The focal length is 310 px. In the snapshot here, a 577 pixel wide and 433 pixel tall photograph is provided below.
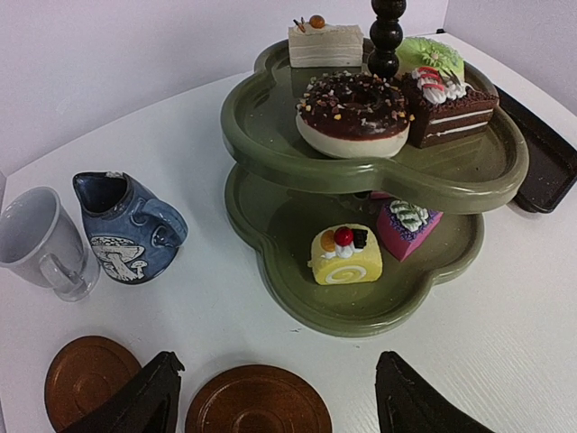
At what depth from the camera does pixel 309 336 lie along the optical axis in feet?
0.786

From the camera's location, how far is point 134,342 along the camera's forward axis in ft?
0.778

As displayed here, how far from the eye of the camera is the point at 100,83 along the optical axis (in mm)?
414

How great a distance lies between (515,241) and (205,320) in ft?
1.127

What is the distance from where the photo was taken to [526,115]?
0.415 m

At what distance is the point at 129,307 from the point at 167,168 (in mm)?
184

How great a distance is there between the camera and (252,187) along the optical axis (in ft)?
1.104

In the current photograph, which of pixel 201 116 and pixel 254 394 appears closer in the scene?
pixel 254 394

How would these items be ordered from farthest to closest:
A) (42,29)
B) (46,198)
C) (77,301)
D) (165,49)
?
1. (165,49)
2. (42,29)
3. (77,301)
4. (46,198)

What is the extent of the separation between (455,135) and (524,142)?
53 millimetres

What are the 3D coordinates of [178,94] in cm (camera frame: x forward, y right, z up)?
(48.6, -17.3, 20.2)

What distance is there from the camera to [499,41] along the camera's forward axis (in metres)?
0.592

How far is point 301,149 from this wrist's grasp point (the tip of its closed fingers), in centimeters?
12.7

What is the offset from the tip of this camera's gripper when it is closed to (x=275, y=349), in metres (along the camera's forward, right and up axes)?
(0.141, -0.003, -0.060)

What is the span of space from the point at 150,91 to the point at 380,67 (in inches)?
16.59

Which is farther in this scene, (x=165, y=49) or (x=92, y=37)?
(x=165, y=49)

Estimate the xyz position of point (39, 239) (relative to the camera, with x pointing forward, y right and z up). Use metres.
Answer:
(0.241, -0.239, -0.028)

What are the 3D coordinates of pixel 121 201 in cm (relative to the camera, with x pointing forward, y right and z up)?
(22.8, -12.9, 0.8)

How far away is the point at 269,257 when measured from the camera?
0.895 feet

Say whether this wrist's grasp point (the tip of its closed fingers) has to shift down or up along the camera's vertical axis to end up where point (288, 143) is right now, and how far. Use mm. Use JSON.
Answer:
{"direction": "up", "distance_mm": 94}

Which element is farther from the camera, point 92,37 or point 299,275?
point 92,37

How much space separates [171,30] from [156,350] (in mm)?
458

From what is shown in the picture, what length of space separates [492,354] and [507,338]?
2.4cm

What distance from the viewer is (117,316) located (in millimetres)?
252

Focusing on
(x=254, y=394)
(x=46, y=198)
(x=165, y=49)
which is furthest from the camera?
(x=165, y=49)

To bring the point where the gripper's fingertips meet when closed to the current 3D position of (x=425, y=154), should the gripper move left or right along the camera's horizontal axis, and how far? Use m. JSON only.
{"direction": "right", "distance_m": 0.090}

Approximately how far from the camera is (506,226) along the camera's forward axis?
295 millimetres
